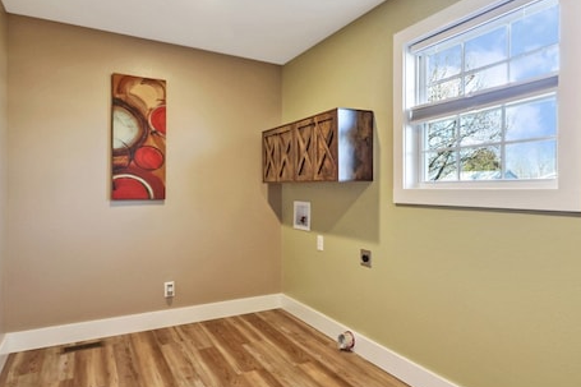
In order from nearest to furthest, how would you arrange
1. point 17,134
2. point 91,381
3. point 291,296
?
1. point 91,381
2. point 17,134
3. point 291,296

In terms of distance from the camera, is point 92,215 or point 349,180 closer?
point 349,180

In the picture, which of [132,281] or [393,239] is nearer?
[393,239]

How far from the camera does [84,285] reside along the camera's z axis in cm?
329

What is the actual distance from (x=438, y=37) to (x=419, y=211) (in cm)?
107

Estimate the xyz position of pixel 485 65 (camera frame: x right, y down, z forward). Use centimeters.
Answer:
(109, -71, 213)

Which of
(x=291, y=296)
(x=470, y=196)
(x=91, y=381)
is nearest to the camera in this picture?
(x=470, y=196)

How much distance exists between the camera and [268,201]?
13.5ft

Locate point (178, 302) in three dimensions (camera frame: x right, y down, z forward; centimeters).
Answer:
(-104, 101, 365)

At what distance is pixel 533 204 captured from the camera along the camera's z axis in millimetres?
1795

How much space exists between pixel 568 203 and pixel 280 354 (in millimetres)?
2186

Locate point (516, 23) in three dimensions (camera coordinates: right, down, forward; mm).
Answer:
(1179, -884, 1985)

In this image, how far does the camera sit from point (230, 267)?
3.89 meters

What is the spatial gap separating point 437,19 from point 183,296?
3.07m

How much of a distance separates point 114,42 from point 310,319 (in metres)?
2.97

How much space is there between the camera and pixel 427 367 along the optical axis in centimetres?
236

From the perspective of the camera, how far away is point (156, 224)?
140 inches

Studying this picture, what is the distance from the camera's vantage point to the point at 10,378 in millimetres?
2640

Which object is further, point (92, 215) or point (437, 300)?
point (92, 215)

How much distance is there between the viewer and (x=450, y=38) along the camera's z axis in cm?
230

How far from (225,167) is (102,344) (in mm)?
1838

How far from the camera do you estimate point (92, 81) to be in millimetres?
3310

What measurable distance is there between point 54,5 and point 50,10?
0.12 meters
